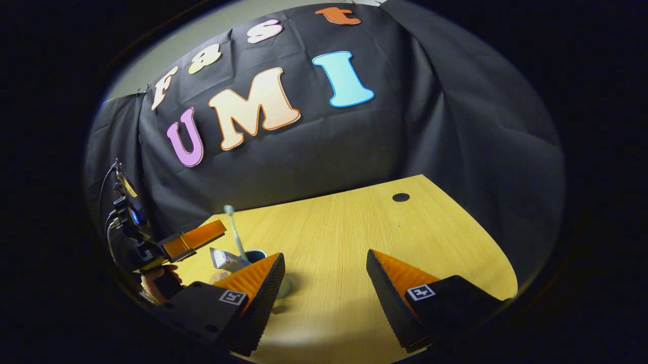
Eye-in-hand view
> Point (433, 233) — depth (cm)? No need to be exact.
27 cm.
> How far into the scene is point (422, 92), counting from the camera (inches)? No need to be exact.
18 in or so.
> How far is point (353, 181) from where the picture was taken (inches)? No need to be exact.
The depth is 25 in.
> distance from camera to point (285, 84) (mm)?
It's roughly 494 mm from the lens.
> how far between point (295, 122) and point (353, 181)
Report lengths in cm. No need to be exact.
~34 cm
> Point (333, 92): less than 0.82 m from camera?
Yes.
